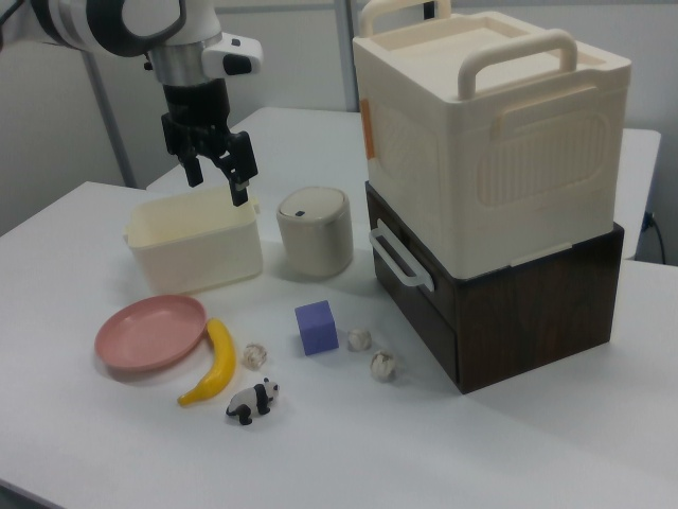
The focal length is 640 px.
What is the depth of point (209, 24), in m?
0.728
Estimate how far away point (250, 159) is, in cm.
80.5
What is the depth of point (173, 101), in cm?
77.2
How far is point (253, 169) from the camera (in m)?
0.813
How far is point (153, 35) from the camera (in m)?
0.655
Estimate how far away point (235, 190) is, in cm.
83.5
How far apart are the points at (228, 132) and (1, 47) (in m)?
0.260
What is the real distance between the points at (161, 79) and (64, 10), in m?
0.137
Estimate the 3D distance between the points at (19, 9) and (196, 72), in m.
0.188
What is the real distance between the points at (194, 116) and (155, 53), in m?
0.083
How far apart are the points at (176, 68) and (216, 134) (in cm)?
9.5
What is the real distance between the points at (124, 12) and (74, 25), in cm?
5.6
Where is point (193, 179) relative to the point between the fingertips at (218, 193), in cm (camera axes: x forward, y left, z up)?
1.4, 3.8, 2.1
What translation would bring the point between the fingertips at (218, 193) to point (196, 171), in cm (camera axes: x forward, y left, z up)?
1.4, 3.4, 3.2
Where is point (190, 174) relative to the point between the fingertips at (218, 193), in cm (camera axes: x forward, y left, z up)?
0.7, 4.1, 2.7
